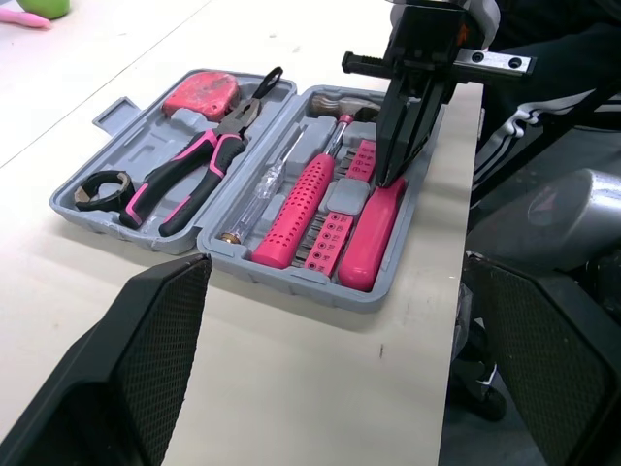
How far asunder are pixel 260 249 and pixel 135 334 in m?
0.165

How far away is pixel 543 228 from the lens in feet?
1.108

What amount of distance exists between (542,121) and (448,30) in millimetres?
800

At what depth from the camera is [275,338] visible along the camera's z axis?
0.208 m

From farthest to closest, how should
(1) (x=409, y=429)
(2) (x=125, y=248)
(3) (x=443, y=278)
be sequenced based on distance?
(2) (x=125, y=248)
(3) (x=443, y=278)
(1) (x=409, y=429)

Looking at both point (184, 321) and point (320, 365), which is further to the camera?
point (320, 365)

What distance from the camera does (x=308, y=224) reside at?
0.827 ft

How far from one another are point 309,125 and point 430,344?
203 mm

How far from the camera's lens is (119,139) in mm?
313

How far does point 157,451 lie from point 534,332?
0.248 ft

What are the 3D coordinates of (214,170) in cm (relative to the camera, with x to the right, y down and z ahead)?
(-6.9, -4.6, 27.9)

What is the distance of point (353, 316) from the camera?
21.2 cm

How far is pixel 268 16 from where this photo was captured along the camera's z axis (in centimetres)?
52.1

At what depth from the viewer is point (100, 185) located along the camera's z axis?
0.288m

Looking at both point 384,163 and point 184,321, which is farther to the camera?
point 384,163

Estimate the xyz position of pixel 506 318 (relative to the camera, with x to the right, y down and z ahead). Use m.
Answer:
(0.044, 0.019, 0.082)

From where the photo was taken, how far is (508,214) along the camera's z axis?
1.306 ft

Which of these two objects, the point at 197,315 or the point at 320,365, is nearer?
the point at 197,315

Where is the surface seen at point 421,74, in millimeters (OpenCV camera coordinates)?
(67, -95, 224)

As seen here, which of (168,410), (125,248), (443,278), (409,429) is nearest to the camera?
(168,410)

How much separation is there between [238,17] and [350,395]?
0.529 metres

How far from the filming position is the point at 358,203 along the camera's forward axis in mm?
244

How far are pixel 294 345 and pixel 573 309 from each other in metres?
0.156
